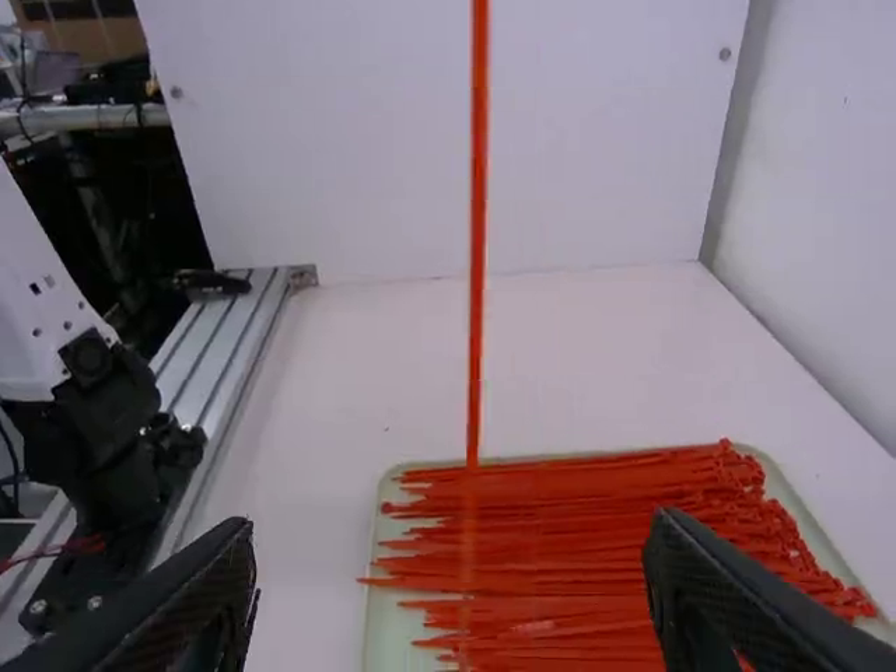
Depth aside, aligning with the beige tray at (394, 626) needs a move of 4.3 cm left and 29.6 cm down.
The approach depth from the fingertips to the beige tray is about 20.4 cm.
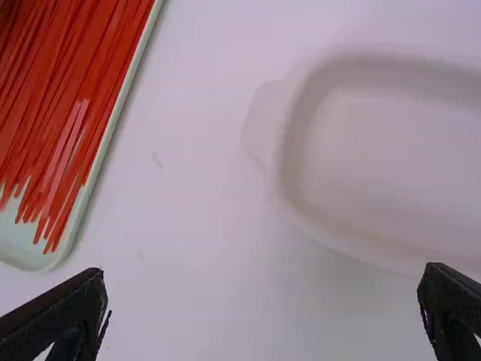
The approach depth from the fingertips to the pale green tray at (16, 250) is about 15.8 cm.
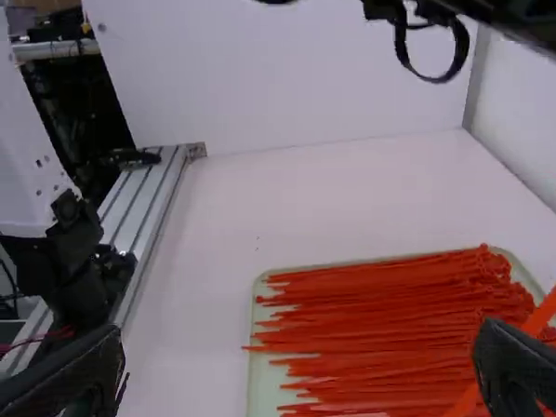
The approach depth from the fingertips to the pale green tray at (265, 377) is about 21.4 cm.
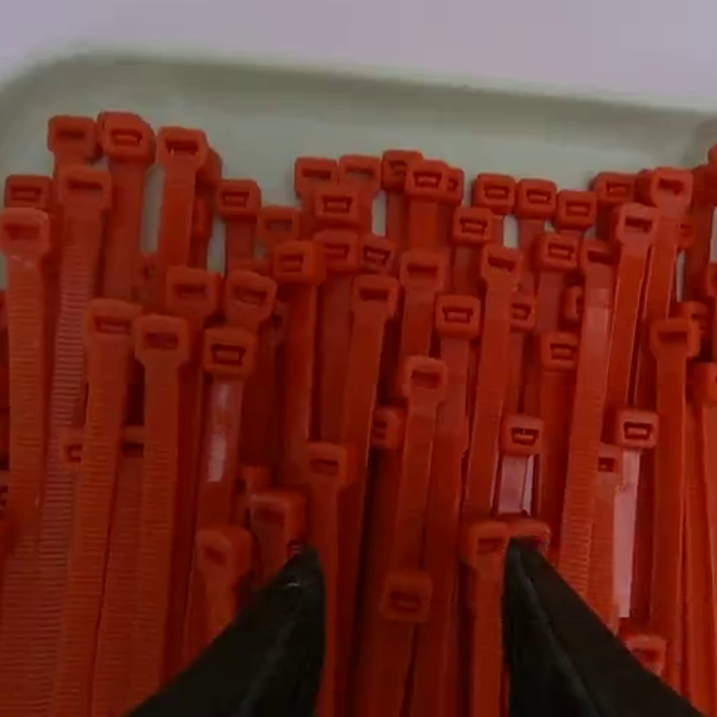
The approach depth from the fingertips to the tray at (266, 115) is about 7.1 cm.
